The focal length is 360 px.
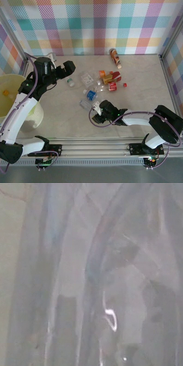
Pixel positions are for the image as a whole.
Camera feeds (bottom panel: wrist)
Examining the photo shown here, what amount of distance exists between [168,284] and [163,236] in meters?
0.02

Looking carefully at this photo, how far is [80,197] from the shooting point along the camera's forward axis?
145mm

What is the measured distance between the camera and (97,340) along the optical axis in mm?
120

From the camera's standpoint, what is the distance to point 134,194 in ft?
0.46

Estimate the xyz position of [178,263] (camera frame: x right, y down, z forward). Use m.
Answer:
(0.031, -0.004, 0.129)

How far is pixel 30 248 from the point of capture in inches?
5.55

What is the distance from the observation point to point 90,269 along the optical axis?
0.432ft

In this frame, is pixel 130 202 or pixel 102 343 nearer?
pixel 102 343

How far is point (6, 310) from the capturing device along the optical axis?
13.4 centimetres

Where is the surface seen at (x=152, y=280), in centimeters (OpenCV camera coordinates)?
(2.1, 0.2, 12.6)

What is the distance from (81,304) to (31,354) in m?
0.02

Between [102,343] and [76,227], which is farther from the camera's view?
[76,227]

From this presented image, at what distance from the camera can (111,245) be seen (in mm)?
133

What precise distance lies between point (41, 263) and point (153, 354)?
54mm

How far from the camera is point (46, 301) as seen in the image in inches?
5.21

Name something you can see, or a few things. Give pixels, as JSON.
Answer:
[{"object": "clear bottle", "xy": [141, 286]}]

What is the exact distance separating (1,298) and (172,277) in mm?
62
